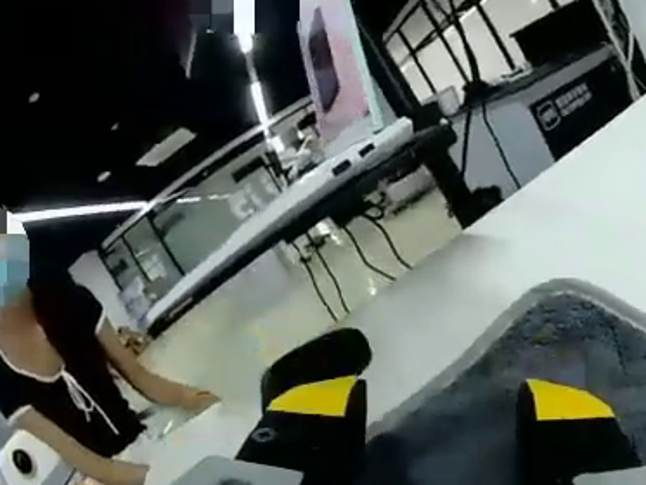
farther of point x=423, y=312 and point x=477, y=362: Point x=423, y=312.
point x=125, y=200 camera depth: 510.6 cm.
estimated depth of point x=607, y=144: 31.2 cm.
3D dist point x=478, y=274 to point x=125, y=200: 587.8 cm.
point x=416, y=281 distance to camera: 33.0 cm.
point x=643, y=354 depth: 9.8 cm.
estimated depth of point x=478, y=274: 26.5 cm.
